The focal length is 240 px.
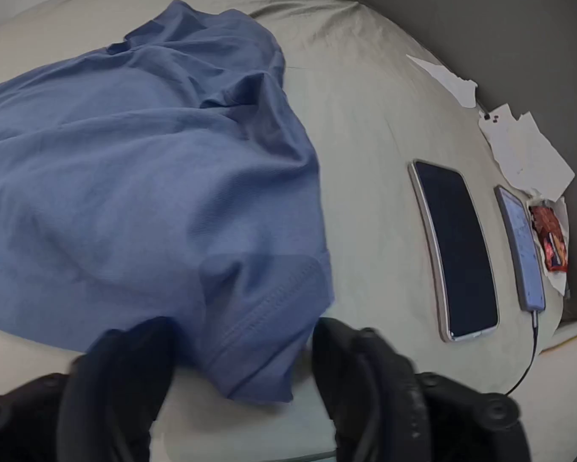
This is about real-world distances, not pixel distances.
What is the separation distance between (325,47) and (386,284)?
1.080 feet

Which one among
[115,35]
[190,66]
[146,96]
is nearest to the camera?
[146,96]

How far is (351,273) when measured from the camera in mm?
144

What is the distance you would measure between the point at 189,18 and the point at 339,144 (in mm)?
273

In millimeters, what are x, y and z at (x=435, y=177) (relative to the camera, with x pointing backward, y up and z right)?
(-201, 47, 141)

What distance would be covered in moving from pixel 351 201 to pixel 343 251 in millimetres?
39

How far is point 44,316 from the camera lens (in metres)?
0.091

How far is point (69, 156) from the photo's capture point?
0.127 m

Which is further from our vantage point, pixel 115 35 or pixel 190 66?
pixel 115 35

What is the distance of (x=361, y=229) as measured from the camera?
0.160 m

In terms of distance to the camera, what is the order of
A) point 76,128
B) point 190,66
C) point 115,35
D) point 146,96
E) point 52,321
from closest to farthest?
1. point 52,321
2. point 76,128
3. point 146,96
4. point 190,66
5. point 115,35

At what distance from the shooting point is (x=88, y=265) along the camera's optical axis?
0.346ft

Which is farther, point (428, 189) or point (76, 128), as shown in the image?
point (428, 189)

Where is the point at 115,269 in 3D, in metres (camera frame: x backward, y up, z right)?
(-0.106, -0.022, -0.092)

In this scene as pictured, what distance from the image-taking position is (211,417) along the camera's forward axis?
0.303ft

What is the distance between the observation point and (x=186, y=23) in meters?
0.217

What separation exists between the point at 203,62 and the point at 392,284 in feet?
0.871

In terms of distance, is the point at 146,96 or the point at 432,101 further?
the point at 432,101

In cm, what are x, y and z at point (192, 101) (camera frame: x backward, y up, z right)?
(-17.3, 11.1, -7.9)

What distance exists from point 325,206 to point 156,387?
139 millimetres

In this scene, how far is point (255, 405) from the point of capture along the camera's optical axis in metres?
0.100

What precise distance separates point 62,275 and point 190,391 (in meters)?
0.108

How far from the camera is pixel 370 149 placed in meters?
0.198
